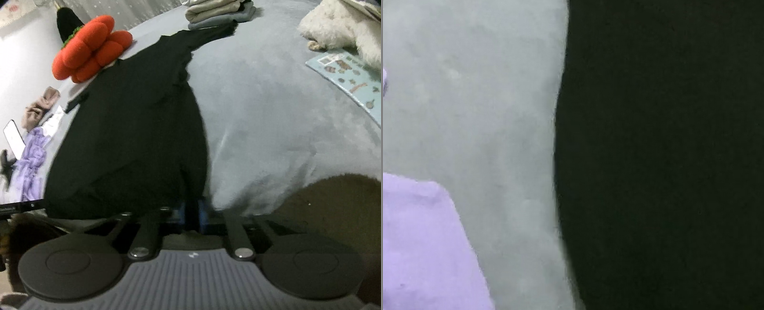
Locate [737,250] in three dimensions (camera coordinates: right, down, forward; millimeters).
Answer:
(74, 42, 183)

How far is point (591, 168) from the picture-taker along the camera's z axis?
0.192 metres

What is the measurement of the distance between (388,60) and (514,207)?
0.395 feet

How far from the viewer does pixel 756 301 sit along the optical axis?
0.547 ft

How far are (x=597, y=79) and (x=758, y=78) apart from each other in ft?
0.425

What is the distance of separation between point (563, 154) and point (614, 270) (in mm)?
59

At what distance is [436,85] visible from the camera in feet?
0.694

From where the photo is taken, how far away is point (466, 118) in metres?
0.200

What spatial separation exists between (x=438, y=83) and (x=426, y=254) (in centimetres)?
10.3

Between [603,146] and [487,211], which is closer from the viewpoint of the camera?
[487,211]

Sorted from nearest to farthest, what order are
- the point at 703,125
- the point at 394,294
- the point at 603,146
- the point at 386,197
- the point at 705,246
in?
the point at 394,294
the point at 386,197
the point at 705,246
the point at 603,146
the point at 703,125

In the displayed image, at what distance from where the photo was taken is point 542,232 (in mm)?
163

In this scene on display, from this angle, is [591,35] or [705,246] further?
[591,35]

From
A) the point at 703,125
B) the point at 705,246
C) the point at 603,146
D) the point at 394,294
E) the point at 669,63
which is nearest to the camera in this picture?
the point at 394,294

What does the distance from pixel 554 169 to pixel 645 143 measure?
5.0cm

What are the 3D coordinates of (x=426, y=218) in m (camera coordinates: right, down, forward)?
(-0.053, 0.020, 0.149)

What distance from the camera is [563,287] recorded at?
151mm

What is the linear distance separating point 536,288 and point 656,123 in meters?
0.114

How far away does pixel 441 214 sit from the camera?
0.152 meters

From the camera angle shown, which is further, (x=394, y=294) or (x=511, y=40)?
(x=511, y=40)

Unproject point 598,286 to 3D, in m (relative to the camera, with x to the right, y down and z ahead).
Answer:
(0.009, 0.048, 0.154)

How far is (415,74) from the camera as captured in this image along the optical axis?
0.705 ft

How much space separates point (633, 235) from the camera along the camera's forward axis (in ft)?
0.566
